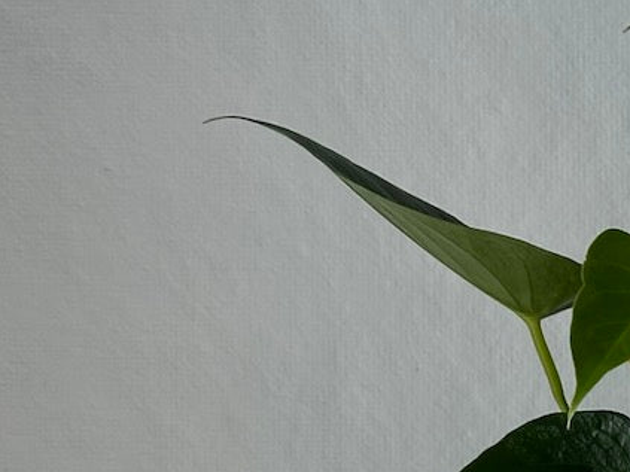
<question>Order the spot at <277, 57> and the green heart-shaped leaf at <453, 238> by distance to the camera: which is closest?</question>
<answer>The green heart-shaped leaf at <453, 238> is closest.</answer>
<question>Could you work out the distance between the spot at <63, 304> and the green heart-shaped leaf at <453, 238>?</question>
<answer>About 24.4 cm apart.</answer>
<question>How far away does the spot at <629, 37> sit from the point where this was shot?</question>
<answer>About 101.1 cm from the camera.</answer>
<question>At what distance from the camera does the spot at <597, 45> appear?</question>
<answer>The camera is 101.3 cm from the spot at <597, 45>.</answer>
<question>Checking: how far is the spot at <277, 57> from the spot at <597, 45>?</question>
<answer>Somewhere around 11.7 cm.</answer>
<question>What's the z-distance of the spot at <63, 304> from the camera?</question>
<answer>100.7 cm or so.</answer>
